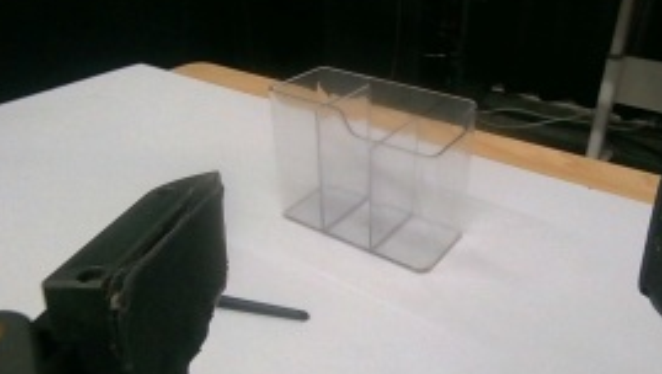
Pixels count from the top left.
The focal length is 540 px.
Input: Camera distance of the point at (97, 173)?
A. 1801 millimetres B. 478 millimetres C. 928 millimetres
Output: B
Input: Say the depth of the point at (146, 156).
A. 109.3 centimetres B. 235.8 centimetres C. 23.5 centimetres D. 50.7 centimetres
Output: D
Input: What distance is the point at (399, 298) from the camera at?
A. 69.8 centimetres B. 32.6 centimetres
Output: B
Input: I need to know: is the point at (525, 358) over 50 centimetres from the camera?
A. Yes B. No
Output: B
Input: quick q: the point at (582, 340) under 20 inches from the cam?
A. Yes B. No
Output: A
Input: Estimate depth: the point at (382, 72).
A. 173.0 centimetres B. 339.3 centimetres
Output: A
